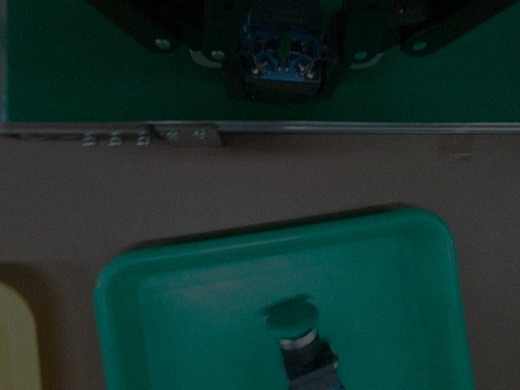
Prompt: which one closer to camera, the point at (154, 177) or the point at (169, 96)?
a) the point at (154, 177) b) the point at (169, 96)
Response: b)

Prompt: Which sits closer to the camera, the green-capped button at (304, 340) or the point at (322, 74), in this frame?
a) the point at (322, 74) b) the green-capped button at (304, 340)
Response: a)

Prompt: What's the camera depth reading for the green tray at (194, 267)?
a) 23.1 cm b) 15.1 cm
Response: a)

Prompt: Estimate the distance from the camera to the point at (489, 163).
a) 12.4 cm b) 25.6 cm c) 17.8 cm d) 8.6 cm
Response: b)

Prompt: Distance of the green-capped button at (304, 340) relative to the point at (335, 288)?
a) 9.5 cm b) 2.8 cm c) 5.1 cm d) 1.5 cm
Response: c)

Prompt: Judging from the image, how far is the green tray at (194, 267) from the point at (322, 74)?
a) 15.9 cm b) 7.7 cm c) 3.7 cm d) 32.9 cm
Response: a)

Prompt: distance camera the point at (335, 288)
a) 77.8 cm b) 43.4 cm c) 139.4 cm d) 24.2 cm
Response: d)

